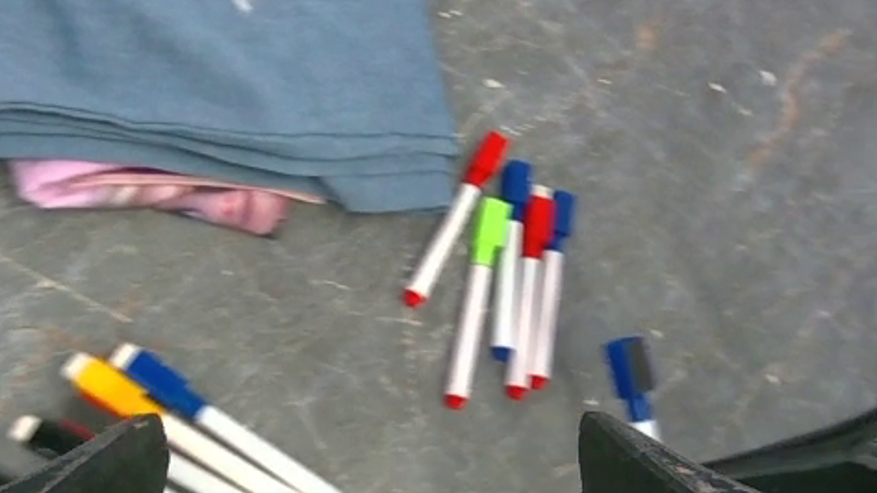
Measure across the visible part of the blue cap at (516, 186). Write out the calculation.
Physical span ≈ 3.1 cm
Edges: (516, 160), (516, 219)
Span in pixels = 219 − 160 = 59 px
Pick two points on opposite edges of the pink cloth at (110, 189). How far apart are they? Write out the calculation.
Physical span ≈ 11.0 cm
Edges: (13, 177), (286, 211)
Span in pixels = √((286 − 13)² + (211 − 177)²) = 275 px
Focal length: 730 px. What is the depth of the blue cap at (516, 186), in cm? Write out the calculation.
Depth = focal length × physical span ÷ span in pixels = 730 × 3.1 ÷ 59 = 38.4 cm
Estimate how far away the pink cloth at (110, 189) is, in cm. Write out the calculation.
Depth = focal length × physical span ÷ span in pixels = 730 × 11.0 ÷ 275 = 29.2 cm
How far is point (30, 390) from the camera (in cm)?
28.0
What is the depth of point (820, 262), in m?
0.440
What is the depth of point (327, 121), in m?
0.309
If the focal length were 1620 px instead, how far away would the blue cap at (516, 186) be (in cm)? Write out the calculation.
Depth = focal length × physical span ÷ span in pixels = 1620 × 3.1 ÷ 59 = 85.1 cm
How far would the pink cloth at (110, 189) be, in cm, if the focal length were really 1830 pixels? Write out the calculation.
Depth = focal length × physical span ÷ span in pixels = 1830 × 11.0 ÷ 275 = 73.2 cm
